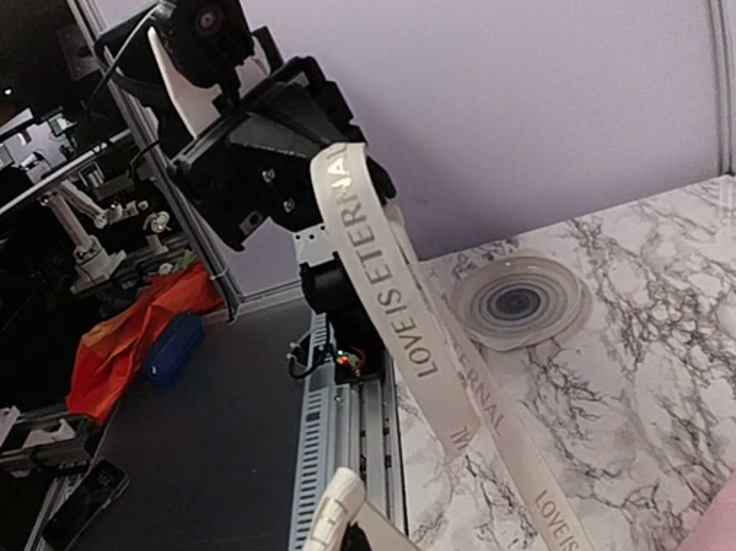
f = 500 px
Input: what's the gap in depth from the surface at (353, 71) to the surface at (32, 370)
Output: about 152.3cm
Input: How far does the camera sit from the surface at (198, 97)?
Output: about 23.1cm
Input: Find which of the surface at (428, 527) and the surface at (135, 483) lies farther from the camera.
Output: the surface at (135, 483)
